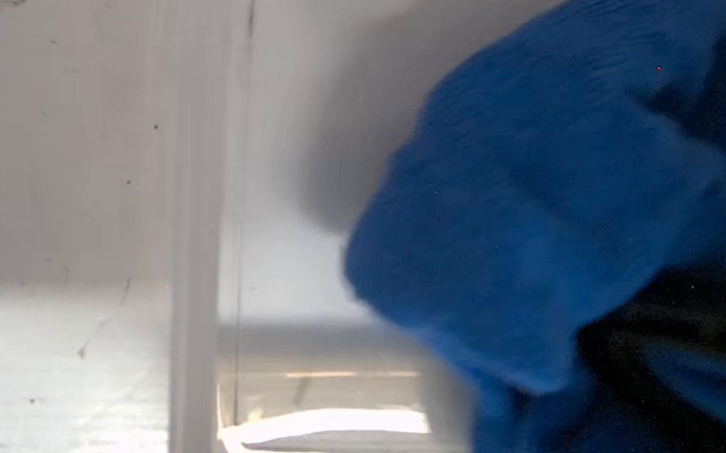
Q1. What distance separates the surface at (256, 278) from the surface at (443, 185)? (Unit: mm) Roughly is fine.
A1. 51

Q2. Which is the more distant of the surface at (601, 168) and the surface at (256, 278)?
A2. surface at (256, 278)

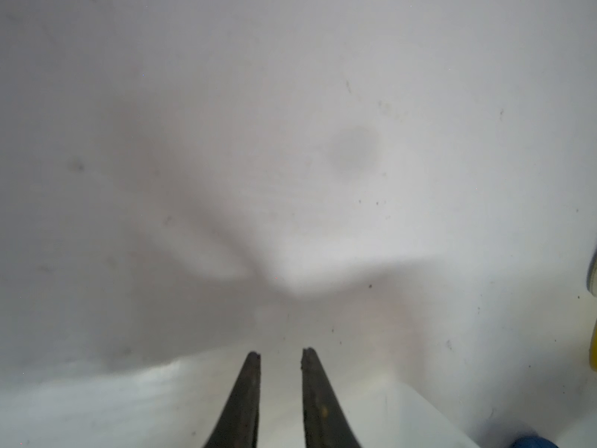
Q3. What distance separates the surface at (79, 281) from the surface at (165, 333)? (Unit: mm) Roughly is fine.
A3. 33

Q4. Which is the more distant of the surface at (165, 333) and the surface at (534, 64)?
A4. surface at (534, 64)

